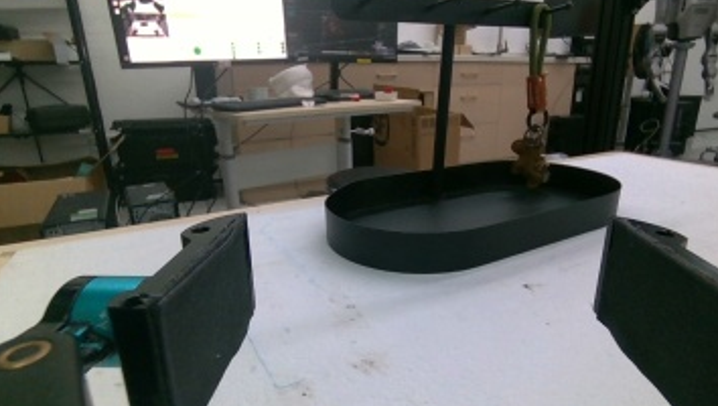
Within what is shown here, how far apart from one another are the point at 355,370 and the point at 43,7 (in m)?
3.12

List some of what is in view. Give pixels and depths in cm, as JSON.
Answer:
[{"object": "small brown charm", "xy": [532, 161], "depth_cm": 47.4}]

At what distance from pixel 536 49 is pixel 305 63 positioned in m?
1.61

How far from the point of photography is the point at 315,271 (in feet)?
1.04

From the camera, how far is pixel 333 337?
0.776 ft

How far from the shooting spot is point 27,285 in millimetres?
312

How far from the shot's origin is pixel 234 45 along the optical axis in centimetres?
169.9

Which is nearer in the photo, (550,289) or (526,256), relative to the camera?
(550,289)

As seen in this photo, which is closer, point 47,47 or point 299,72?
point 299,72

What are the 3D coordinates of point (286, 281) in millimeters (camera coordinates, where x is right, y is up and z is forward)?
(-49, -54, 303)

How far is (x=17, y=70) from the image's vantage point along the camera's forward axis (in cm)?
264.3

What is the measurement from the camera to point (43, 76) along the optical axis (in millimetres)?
2704

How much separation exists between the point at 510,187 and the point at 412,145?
1576 millimetres

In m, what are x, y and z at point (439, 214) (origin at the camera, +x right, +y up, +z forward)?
(0.079, -0.011, 0.427)

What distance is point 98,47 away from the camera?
8.676ft

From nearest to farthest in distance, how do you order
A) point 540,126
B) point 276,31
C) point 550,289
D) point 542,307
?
point 542,307
point 550,289
point 540,126
point 276,31

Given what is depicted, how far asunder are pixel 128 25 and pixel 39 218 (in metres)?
1.16

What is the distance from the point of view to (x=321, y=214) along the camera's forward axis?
440 millimetres
